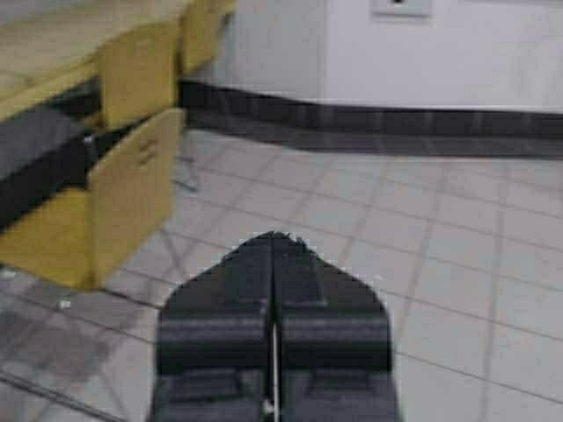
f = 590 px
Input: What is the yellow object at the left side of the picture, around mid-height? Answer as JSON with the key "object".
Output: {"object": "chair"}
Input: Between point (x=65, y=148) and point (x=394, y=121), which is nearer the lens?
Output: Point (x=65, y=148).
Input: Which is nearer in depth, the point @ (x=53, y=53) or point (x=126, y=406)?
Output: Point (x=126, y=406).
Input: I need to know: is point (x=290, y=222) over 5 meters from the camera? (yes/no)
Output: No.
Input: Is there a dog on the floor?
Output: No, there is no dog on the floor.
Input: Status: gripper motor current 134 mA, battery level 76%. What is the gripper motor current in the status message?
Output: The gripper motor current is 134 mA.
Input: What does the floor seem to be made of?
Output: Light-coloured tiles
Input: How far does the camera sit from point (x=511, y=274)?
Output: Roughly 2.17 meters.
